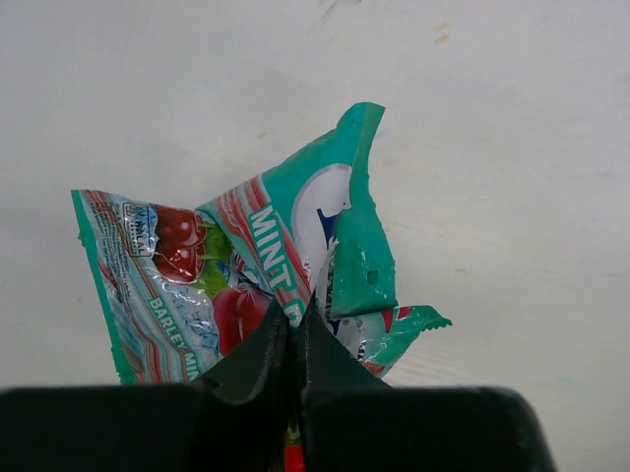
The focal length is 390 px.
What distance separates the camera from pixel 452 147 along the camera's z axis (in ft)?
0.82

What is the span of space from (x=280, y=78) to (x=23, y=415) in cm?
24.4

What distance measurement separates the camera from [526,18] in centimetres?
25.1

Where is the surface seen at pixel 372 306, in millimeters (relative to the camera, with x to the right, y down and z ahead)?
(18, 23, 133)

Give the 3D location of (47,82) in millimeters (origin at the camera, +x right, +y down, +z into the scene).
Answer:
(-173, -99, 239)

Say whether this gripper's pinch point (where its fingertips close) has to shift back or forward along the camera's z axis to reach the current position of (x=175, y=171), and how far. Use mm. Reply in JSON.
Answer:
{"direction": "forward", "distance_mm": 96}

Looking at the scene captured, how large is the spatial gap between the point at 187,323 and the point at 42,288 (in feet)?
0.54

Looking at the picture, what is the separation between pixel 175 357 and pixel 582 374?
0.27 meters

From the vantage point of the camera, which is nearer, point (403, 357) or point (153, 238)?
point (153, 238)

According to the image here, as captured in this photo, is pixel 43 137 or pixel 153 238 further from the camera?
pixel 43 137

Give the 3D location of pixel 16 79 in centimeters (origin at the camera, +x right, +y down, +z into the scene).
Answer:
(-19.2, -10.1, 23.8)

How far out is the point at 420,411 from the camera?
3.2 cm

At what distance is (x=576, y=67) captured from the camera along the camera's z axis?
0.832ft

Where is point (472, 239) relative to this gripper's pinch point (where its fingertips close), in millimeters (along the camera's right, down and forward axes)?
(108, -24, 105)

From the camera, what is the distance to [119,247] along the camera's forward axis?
140 millimetres

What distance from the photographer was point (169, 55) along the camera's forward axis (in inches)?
9.52

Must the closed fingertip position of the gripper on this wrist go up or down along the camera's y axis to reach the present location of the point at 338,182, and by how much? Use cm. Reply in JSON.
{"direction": "up", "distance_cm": 4.2}

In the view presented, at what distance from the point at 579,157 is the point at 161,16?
0.945 feet

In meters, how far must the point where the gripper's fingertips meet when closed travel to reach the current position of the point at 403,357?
0.13

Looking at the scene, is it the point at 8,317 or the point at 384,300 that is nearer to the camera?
the point at 384,300

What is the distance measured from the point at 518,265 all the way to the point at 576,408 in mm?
109

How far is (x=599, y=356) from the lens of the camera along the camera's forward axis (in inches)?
10.26

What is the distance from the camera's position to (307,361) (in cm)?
8.5

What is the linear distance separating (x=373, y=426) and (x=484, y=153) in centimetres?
25.4

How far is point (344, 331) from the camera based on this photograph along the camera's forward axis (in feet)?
0.43
